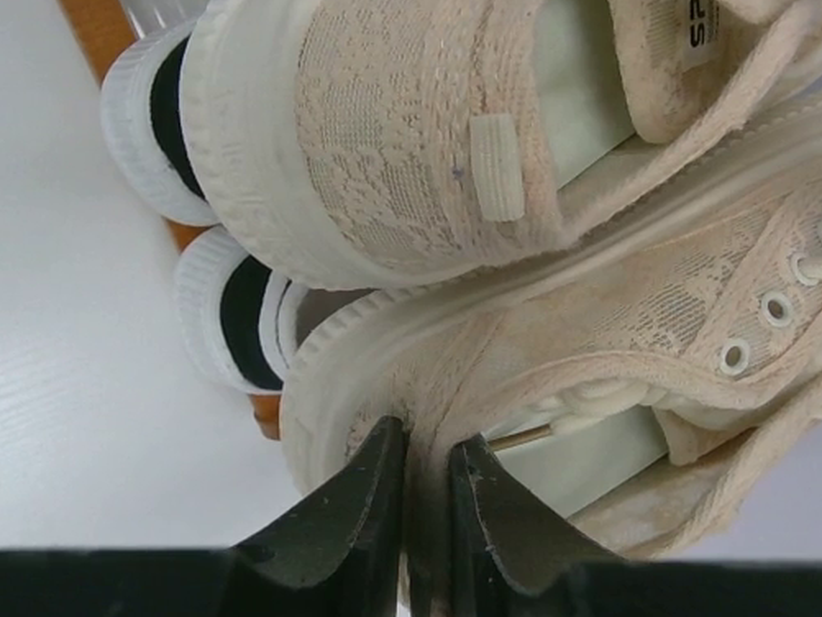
The gripper tips — how far from the shoe located at (747, 294)? Measure in inches. -> About 2.9 inches.
